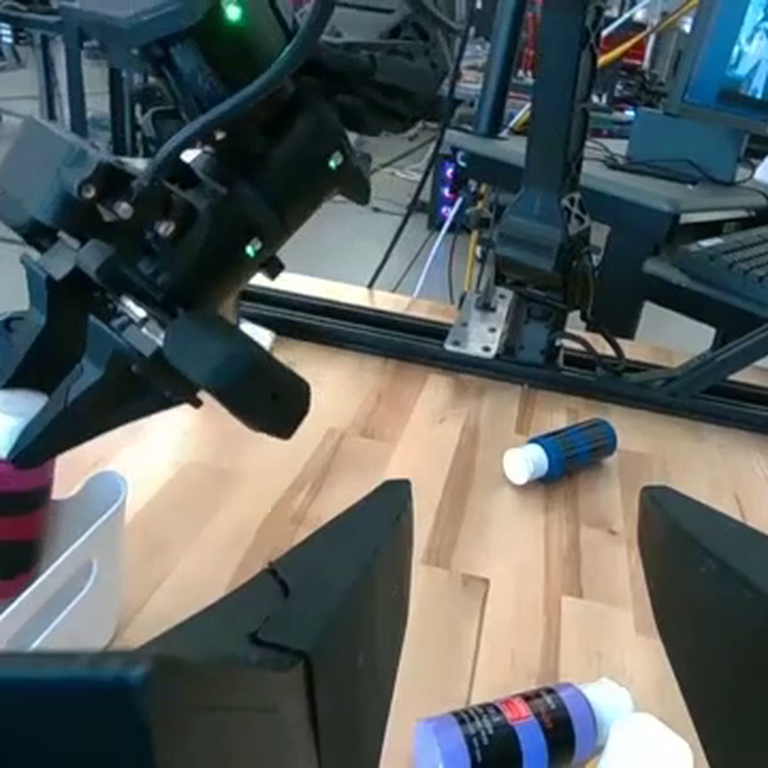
Q: From the fingertips, how would one move along the gripper's axes to arrive at the pink-banded bottle seen at (7, 513)? Report lengths in cm.
A: left: 21.2 centimeters, down: 9.8 centimeters, forward: 16.8 centimeters
